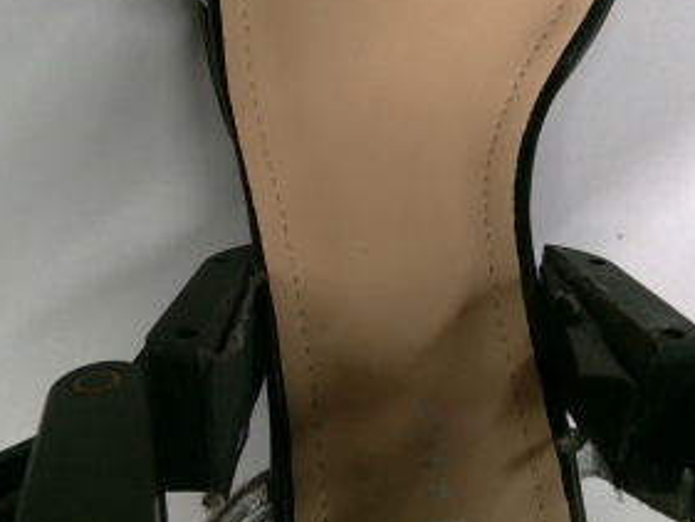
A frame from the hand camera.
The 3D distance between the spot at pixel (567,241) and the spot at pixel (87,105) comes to 4 in.
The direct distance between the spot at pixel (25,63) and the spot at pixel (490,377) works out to 4 in.
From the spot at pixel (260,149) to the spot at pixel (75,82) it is 2 in.
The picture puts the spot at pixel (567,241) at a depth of 5 in.
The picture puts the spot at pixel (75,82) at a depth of 5 in.
